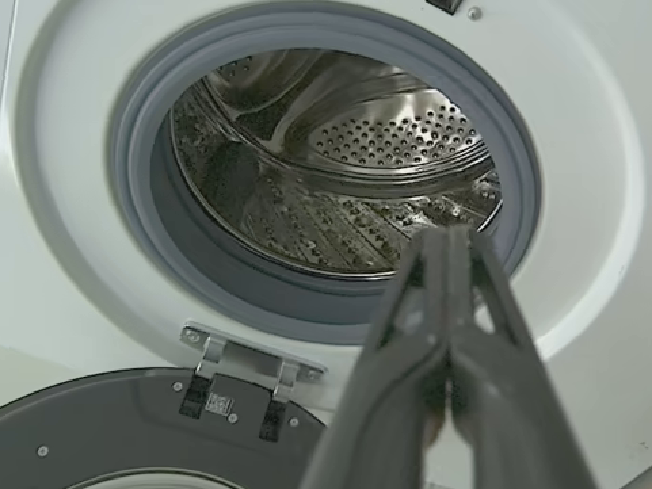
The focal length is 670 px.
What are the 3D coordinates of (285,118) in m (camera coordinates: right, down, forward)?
(-0.057, -0.177, 0.943)

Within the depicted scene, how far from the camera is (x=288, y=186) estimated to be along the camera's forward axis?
3.076ft

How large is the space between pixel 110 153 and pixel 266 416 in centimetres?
28.0

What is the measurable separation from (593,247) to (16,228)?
47.9 cm

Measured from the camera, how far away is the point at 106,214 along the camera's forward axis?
597mm

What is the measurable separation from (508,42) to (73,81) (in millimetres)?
309

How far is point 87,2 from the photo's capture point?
460mm

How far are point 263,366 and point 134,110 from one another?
290mm

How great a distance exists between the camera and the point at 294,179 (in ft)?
3.123

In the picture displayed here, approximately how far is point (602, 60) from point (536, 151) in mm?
95

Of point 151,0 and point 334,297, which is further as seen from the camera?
point 334,297

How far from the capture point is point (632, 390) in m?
0.628

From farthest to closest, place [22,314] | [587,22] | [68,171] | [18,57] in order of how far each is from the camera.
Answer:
[22,314] → [68,171] → [18,57] → [587,22]

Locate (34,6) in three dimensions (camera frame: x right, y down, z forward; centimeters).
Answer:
(-18.7, -15.6, 45.8)

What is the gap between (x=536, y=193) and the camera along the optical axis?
0.510m

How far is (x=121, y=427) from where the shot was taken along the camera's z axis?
2.008 ft

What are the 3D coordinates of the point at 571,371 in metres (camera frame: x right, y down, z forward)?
(0.231, 0.121, 0.615)

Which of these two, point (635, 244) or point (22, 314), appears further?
point (22, 314)

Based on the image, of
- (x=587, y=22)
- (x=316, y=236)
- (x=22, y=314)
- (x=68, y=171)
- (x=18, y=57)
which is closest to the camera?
(x=587, y=22)

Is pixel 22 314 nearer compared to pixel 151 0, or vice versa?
pixel 151 0

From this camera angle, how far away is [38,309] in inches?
26.16

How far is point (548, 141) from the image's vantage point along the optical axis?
477 mm

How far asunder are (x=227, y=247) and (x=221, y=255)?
1.3cm
